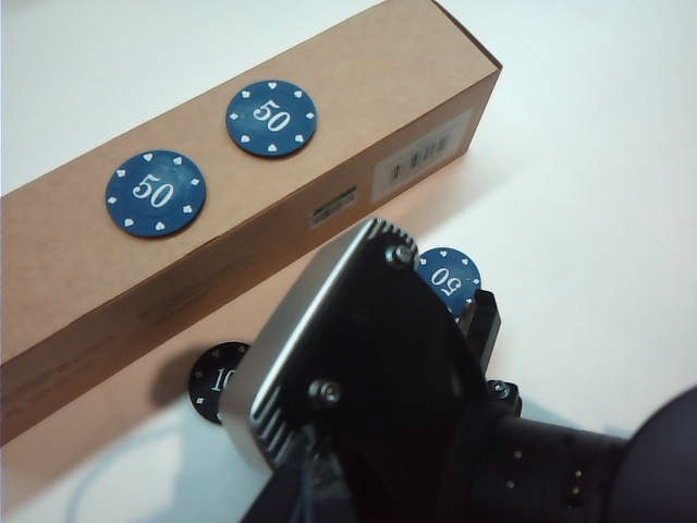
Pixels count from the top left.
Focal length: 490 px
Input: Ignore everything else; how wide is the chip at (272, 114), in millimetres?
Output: Roughly 39 millimetres
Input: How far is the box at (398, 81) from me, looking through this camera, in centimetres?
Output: Roughly 22.7 centimetres
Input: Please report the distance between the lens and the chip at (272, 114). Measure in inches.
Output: Roughly 8.4 inches
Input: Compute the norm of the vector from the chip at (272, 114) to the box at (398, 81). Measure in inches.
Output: Roughly 2.3 inches
